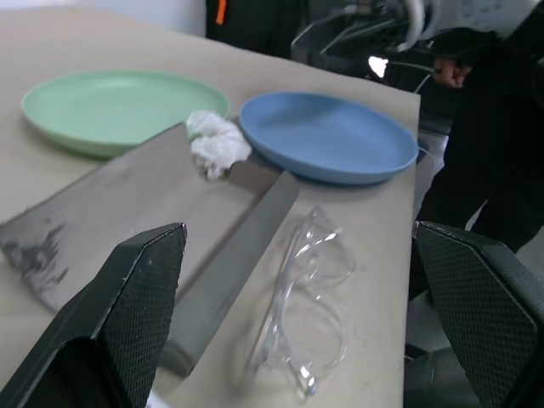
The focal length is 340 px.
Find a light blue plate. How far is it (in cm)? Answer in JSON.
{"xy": [329, 139], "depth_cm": 39.1}
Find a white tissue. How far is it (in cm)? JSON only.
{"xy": [219, 144], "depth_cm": 29.2}
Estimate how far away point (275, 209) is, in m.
0.229
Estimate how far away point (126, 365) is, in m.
0.063
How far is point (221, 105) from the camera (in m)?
0.376
